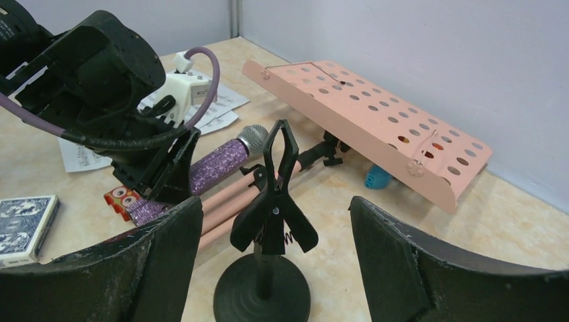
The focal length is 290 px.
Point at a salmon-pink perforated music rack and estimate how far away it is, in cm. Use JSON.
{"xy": [437, 157], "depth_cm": 44.6}
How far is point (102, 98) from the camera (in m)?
0.236
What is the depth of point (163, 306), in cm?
9.8
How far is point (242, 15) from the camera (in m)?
0.876
